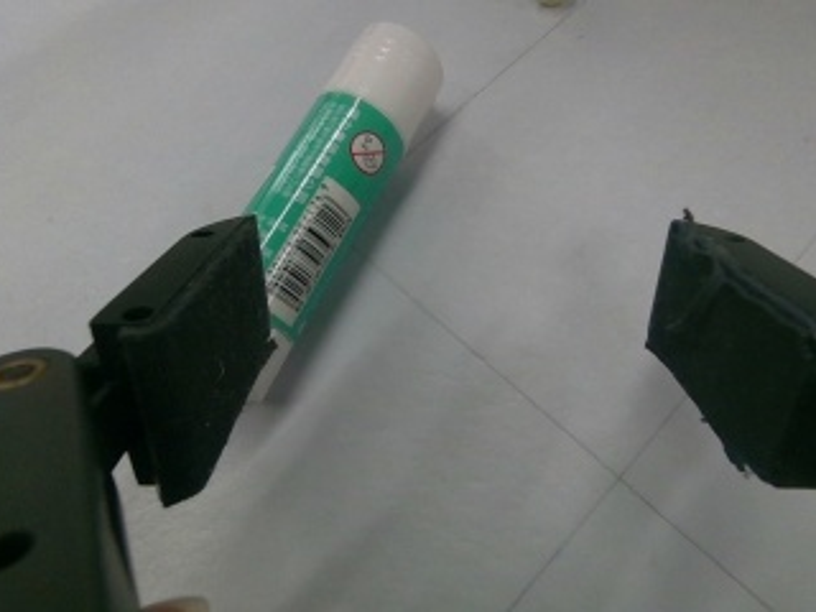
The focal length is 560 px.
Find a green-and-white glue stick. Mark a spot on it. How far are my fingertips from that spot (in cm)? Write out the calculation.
Where the fingertips would meet: at (447, 282), depth ≈ 10.8 cm
Green-and-white glue stick: at (312, 202), depth ≈ 12.1 cm
Ahead = object depth - fingertip depth = 12.1 - 10.8 = 1.3 cm
Right of the fingertips ≈ -2.9 cm
Down from the fingertips ≈ -1.8 cm
Total distance = sqrt(ahead^2 + right^2 + down^2) = sqrt(1.3^2 + (-2.9)^2 + (-1.8)^2) = 3.7 cm
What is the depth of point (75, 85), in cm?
18.0
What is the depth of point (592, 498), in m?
0.11
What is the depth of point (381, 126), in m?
0.13
